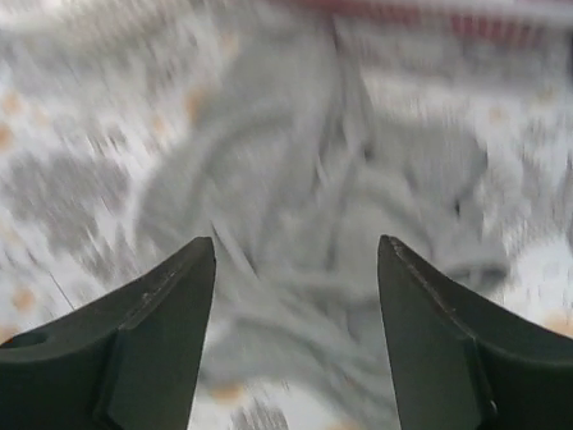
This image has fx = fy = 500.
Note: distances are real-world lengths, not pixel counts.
How far off is the point at x=512, y=186 from the point at x=429, y=82?

The 3D distance between the point at x=429, y=82 and the point at x=512, y=186 comes to 11.4 centimeters.

From the camera, how far is the point at x=319, y=338?

The point at x=319, y=338 sits 36.9 centimeters from the camera.

How much distance lies between the point at x=15, y=218 and the point at x=319, y=338, point to point?

A straight line from the point at x=15, y=218 to the point at x=319, y=338 would be 33.7 centimeters long.

Can you tell how far the point at x=15, y=218 is from the camera?

Looking through the camera, the point at x=15, y=218 is about 50.8 centimeters away.

Could you check which is nearer to the camera, the point at x=195, y=378 or the point at x=448, y=23?

Out of the point at x=195, y=378 and the point at x=448, y=23, closest to the camera is the point at x=195, y=378.

Give the range difference of the point at x=429, y=82 relative to the point at x=454, y=421.

Seen from the camera, the point at x=429, y=82 lies further off than the point at x=454, y=421 by about 34.9 centimeters.

